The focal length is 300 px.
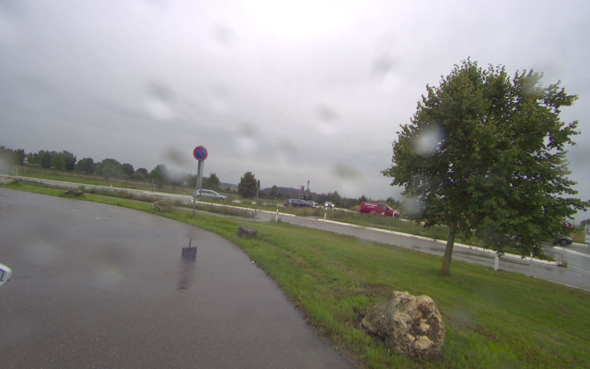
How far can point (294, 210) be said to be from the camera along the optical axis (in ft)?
113

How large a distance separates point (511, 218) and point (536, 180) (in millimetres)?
1023

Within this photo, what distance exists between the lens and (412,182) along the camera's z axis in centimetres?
860

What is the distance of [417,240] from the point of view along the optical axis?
68.8 feet

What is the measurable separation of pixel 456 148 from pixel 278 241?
503 centimetres

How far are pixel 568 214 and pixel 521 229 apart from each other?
1.09 m

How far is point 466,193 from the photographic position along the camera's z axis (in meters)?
8.44

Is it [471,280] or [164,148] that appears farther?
[164,148]

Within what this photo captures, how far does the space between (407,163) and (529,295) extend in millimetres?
4409

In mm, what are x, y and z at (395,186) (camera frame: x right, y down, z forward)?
(2917, -173, 8971)

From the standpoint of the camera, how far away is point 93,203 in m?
13.5

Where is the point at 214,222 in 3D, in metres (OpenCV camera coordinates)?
(-3.03, 1.05, 11.19)

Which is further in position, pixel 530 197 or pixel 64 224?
pixel 530 197

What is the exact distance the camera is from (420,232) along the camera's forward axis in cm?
2309

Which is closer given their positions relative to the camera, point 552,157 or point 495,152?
point 495,152

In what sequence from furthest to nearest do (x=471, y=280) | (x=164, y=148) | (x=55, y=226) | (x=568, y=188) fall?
(x=164, y=148)
(x=471, y=280)
(x=55, y=226)
(x=568, y=188)

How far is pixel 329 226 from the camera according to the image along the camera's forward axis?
2571 centimetres

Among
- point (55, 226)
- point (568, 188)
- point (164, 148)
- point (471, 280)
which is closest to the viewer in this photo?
point (568, 188)

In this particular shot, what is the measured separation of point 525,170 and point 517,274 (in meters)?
6.49

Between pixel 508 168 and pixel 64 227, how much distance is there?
10646 millimetres

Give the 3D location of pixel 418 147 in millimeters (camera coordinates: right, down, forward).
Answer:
(3438, -1230, 8511)

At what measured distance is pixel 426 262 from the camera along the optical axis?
11568mm

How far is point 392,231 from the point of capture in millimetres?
24694
